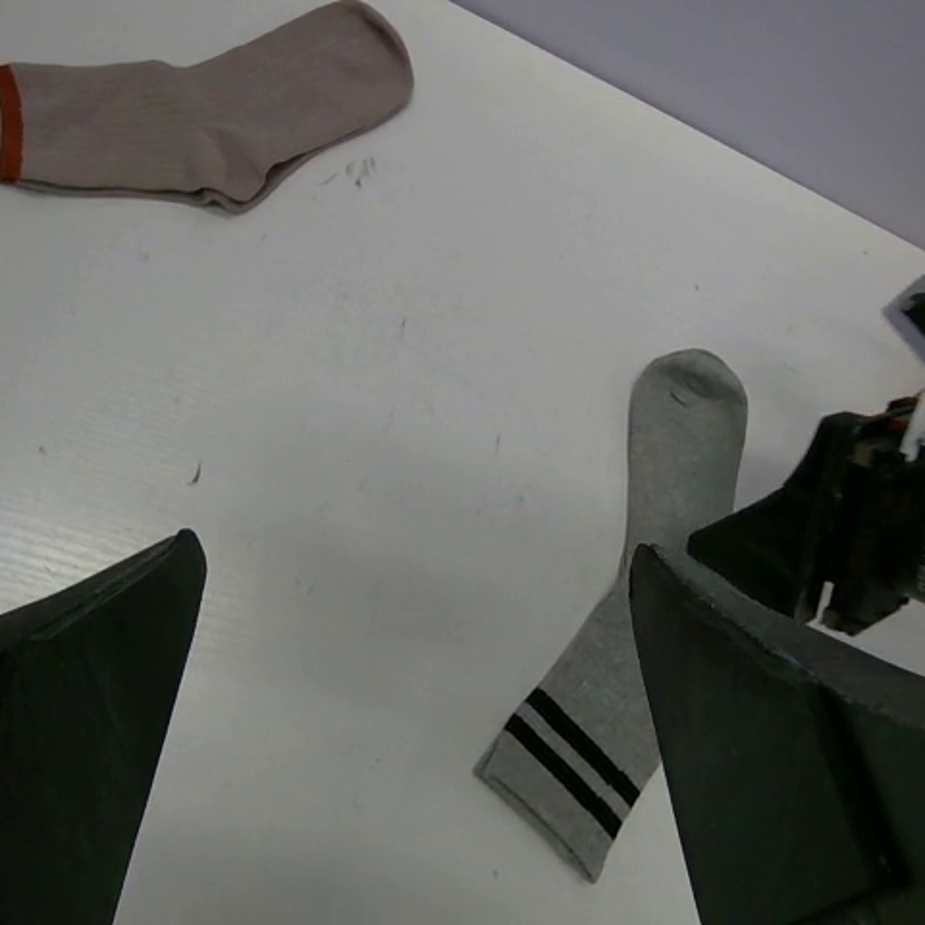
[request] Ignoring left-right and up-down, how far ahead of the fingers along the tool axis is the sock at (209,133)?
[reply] Approximately 324 millimetres
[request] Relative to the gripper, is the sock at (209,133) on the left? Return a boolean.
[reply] True
